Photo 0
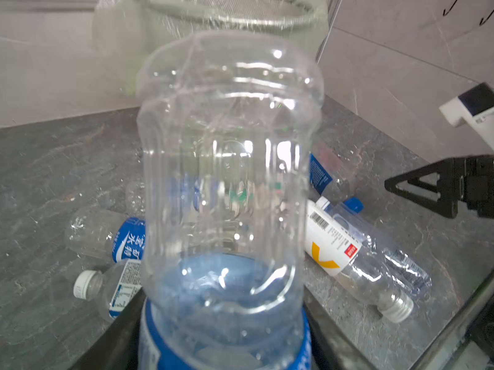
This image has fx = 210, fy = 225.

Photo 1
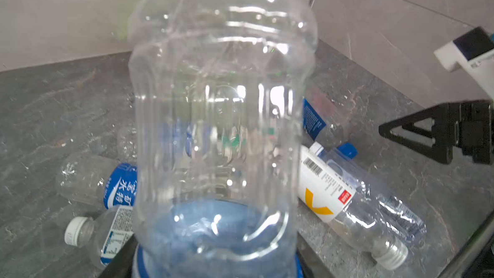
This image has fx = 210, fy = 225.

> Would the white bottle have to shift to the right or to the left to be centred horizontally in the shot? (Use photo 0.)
left
